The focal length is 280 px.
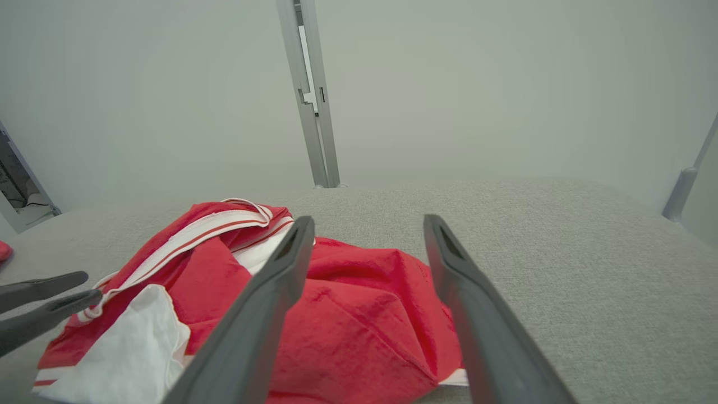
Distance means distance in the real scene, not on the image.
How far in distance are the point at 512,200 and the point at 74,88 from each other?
1112mm

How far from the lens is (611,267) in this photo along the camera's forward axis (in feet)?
0.852

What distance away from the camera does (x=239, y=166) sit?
2.624 feet

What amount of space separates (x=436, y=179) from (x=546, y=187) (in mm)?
353

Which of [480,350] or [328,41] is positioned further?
[328,41]

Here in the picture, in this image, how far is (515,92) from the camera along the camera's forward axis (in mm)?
645

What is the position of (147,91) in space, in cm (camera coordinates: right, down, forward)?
(-56.4, -29.4, 71.6)

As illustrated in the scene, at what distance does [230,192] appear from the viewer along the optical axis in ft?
2.703

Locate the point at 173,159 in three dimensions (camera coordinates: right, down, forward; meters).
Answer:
(-0.552, -0.124, 0.809)

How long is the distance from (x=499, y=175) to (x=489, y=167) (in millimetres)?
36

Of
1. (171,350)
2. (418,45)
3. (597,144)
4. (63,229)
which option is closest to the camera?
(171,350)

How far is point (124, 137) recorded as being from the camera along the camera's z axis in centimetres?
78.6

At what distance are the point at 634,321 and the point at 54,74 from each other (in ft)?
4.143

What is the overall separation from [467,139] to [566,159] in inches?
10.45

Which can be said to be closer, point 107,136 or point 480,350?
point 480,350

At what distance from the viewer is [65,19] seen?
2.112 ft

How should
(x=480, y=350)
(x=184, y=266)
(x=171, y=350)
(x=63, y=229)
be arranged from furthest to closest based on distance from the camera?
(x=63, y=229), (x=184, y=266), (x=171, y=350), (x=480, y=350)

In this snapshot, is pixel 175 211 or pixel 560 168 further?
pixel 560 168

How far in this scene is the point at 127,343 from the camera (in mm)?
196

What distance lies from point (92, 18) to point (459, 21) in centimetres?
87.9

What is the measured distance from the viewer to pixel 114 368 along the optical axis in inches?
7.44

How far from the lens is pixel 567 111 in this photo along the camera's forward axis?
653 mm

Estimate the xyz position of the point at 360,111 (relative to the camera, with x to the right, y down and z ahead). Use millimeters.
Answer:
(4, -227, 697)
